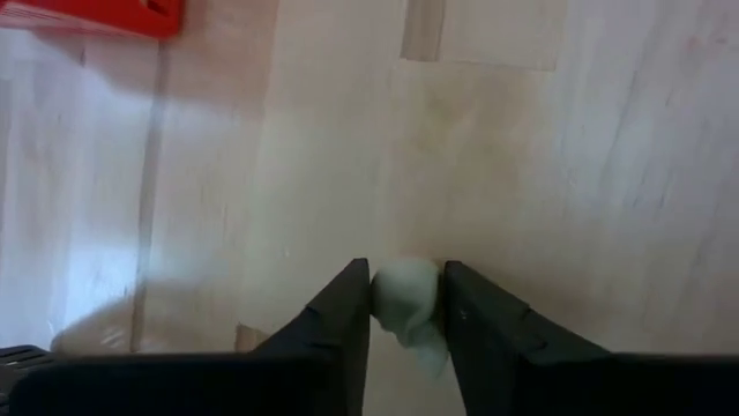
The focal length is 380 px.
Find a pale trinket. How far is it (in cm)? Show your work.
Pixel: (407, 299)
Edge pixels: (378, 320), (437, 316)
Size in pixels = √((437 − 378)² + (320 − 316)²) = 59 px
Physical size ≈ 1.7 cm
Depth = focal length × physical size / size in pixels = 380 × 1.7 / 59 = 10.9 cm
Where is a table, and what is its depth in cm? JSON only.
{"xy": [577, 173], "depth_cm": 9.8}
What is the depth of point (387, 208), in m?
0.114
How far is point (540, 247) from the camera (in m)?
0.101
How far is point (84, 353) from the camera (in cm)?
15.9
